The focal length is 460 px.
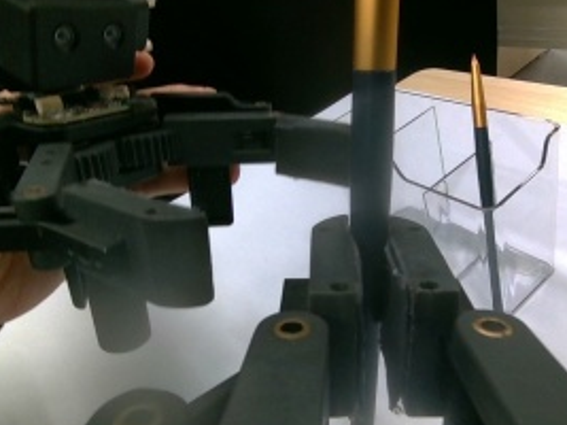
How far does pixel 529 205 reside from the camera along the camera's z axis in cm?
22.1

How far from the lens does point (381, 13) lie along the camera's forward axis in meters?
0.070

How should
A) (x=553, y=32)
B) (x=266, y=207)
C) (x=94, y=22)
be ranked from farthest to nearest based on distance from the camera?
1. (x=553, y=32)
2. (x=266, y=207)
3. (x=94, y=22)

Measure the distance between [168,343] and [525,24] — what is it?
59.66 inches

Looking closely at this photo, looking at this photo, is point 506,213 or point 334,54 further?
point 334,54

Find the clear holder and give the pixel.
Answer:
(472, 185)

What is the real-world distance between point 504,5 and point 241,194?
1.357 meters

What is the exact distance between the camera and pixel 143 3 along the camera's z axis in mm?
196

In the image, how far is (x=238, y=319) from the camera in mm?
331

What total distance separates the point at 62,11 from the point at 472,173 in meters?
0.207

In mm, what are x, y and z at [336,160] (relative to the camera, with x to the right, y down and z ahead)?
(21, -20, 181)

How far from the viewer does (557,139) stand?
21.4 cm

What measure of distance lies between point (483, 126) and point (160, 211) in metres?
0.203

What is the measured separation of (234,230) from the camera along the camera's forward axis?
0.424 m

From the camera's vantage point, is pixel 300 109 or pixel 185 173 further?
pixel 300 109

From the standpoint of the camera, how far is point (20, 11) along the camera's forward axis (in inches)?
6.39

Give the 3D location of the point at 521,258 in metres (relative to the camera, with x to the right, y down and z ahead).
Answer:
(0.128, 0.025, 0.237)

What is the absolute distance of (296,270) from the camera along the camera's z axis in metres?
0.350
